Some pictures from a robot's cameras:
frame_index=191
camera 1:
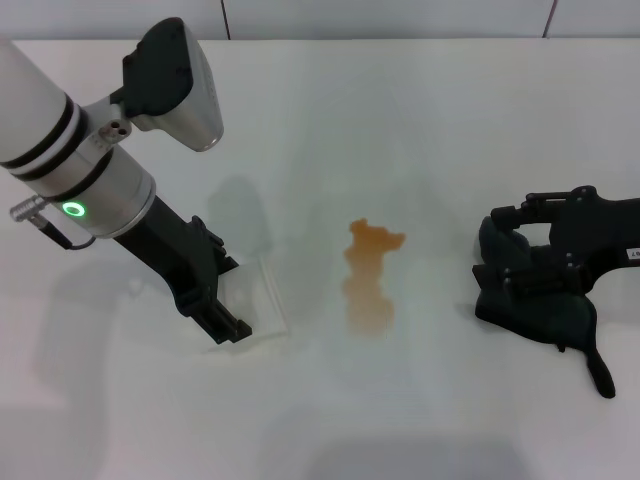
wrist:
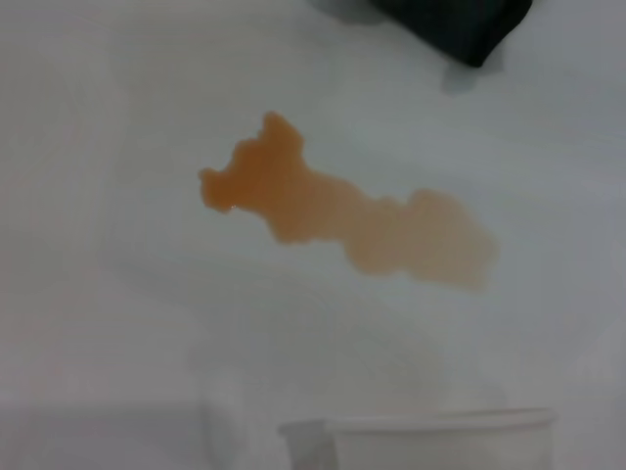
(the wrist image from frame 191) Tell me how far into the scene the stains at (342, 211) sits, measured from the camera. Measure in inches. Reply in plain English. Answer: Depth: 10.4 inches.
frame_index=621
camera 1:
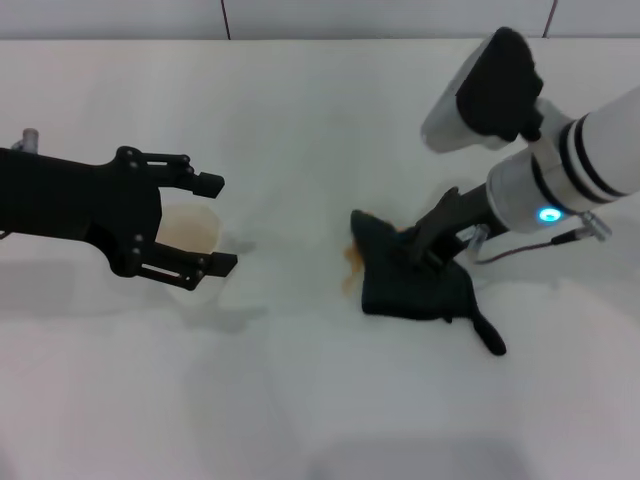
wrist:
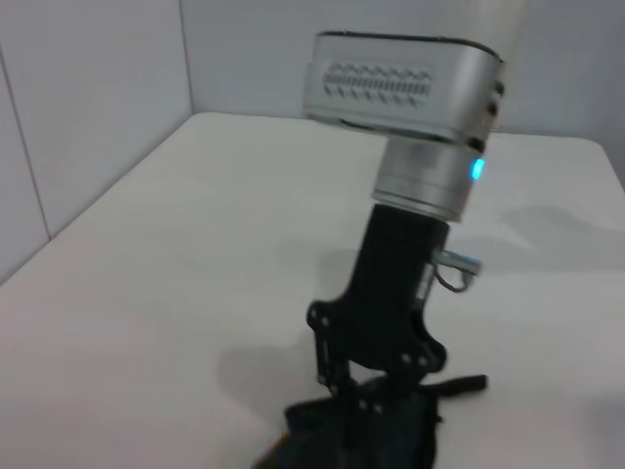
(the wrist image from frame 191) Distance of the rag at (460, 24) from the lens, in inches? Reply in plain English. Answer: That's 12.0 inches.
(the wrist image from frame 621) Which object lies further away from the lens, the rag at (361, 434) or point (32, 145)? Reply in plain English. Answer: That's point (32, 145).
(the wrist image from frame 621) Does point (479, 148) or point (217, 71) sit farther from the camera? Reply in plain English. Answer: Point (217, 71), it's more distant.
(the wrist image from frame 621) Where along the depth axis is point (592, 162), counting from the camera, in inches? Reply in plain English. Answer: It's roughly 31.1 inches from the lens.
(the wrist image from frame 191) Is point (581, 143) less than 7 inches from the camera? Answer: No.
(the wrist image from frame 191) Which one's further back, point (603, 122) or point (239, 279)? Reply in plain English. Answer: My answer is point (603, 122).
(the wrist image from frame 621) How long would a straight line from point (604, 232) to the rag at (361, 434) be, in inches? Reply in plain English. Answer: The distance is about 17.0 inches.
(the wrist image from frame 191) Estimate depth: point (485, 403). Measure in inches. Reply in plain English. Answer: Close to 9.4 inches.
